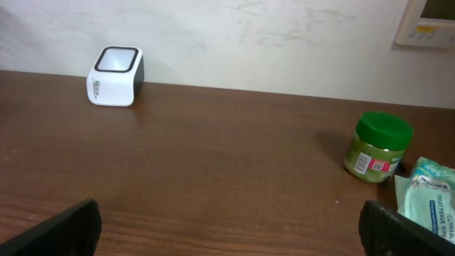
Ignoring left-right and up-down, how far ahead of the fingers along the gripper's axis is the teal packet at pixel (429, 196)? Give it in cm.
About 16.0 cm
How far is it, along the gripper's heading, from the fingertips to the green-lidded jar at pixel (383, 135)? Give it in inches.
About 8.9 in
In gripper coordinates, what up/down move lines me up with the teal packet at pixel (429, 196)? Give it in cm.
13.1 cm down
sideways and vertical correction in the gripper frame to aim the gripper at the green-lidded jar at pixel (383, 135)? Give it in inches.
8.0 in to the right, then 3.4 in down
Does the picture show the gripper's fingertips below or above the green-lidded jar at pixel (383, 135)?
Below
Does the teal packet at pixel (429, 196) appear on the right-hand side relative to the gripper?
Yes
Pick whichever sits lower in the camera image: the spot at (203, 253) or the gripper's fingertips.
The spot at (203, 253)
